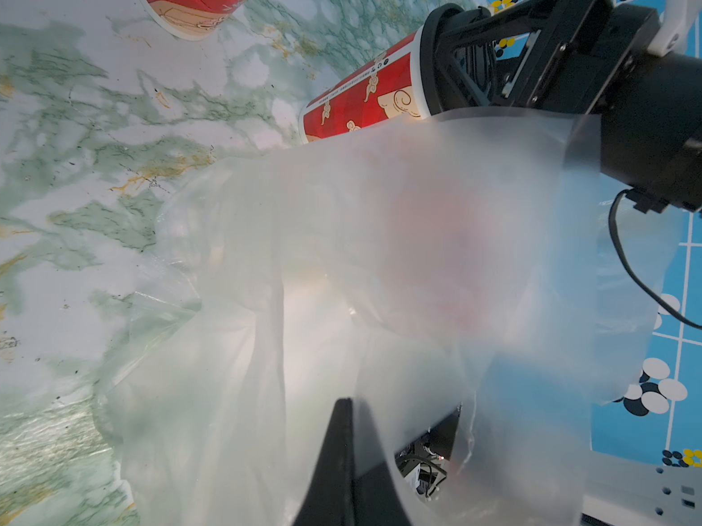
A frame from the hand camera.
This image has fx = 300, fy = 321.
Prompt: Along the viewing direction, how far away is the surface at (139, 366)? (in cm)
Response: Roughly 22.6 cm from the viewpoint.

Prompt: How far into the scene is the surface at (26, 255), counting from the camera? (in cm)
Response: Looks like 18.3 cm.

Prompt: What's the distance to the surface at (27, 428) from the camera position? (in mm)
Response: It's about 191 mm away.

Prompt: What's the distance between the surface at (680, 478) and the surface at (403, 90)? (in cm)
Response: They're about 41.3 cm apart.

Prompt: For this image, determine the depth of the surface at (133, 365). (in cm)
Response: About 22.5 cm from the camera.

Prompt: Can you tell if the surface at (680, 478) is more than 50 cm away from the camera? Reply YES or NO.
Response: NO.

